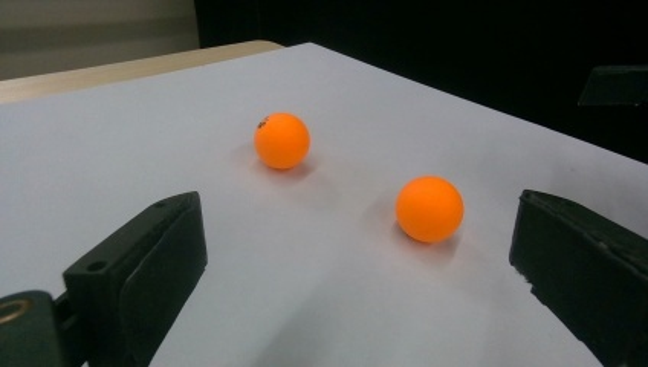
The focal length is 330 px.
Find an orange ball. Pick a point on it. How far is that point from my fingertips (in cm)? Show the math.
Where the fingertips would meet: at (352, 205), depth: about 11.4 cm
Orange ball: at (428, 202), depth: about 18.7 cm
Ahead = object depth - fingertip depth = 18.7 - 11.4 = 7.3 cm
Right of the fingertips: about 4.9 cm
Down from the fingertips: about 0.3 cm
Distance = sqrt(ahead^2 + right^2 + down^2) = sqrt(7.3^2 + 4.9^2 + 0.3^2) = 8.8 cm
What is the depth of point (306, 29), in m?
1.087
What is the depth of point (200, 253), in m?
0.085
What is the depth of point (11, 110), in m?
0.256
